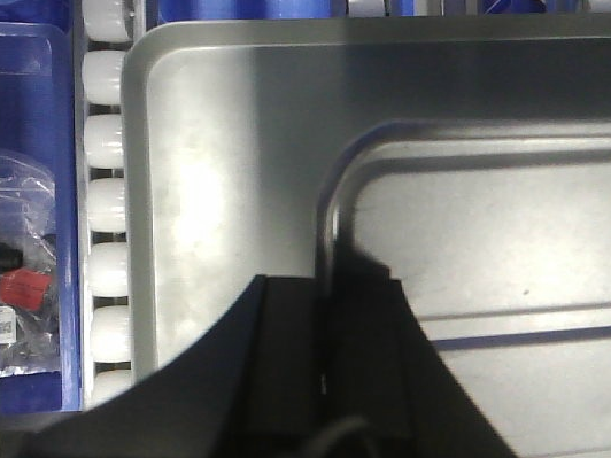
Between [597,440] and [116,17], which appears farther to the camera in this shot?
[116,17]

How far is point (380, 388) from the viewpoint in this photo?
0.262 ft

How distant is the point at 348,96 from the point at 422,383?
0.256 metres

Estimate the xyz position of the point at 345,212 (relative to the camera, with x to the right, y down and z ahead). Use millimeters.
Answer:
(8, -3, 119)

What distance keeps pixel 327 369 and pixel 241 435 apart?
19mm

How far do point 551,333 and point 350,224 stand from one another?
0.059m

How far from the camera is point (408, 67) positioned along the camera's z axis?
0.321 metres

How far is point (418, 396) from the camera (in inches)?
3.07

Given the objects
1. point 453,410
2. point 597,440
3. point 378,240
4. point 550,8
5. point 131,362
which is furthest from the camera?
point 550,8

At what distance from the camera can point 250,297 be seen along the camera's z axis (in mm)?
106

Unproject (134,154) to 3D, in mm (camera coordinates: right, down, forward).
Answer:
(-90, -40, 300)

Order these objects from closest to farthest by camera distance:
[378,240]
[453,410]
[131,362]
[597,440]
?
[453,410] → [378,240] → [597,440] → [131,362]

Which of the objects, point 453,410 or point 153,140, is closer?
point 453,410

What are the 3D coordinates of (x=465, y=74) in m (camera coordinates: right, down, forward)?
(0.093, -0.090, 0.323)

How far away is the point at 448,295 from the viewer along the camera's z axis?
13.1cm

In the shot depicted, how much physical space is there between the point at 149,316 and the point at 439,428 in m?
0.249

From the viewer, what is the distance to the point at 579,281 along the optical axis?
137mm

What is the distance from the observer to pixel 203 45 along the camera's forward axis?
30.5 centimetres

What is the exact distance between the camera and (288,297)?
0.108m

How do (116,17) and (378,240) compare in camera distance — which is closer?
(378,240)

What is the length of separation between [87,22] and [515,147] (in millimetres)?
273

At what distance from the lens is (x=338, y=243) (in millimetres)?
118

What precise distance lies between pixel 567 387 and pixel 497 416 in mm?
19
